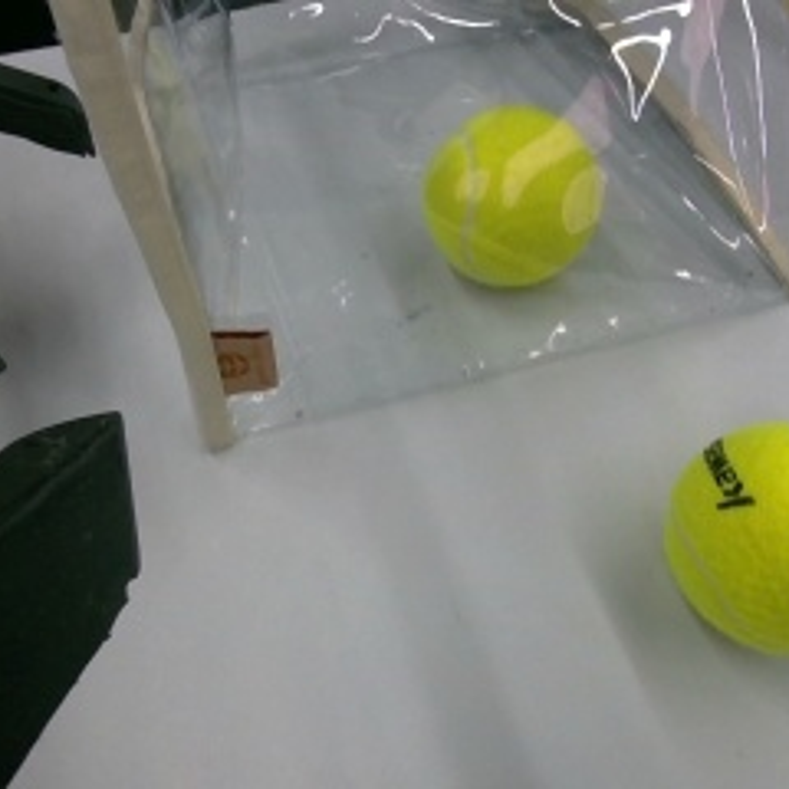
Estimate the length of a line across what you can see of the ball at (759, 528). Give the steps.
Real span ≈ 6.2 cm
Opposite edges: (742, 428), (781, 655)
Span in the image = sqrt((781 - 742)^2 + (655 - 428)^2) = 230 px
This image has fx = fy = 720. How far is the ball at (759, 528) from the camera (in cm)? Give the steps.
Distance from the camera = focal length * real span / span in the image = 720 * 6.2 / 230 = 19.4 cm
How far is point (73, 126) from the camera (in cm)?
22.1
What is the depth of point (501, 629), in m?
0.225
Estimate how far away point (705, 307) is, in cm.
29.1
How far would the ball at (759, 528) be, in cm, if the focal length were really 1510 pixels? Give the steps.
Distance from the camera = focal length * real span / span in the image = 1510 * 6.2 / 230 = 40.7 cm
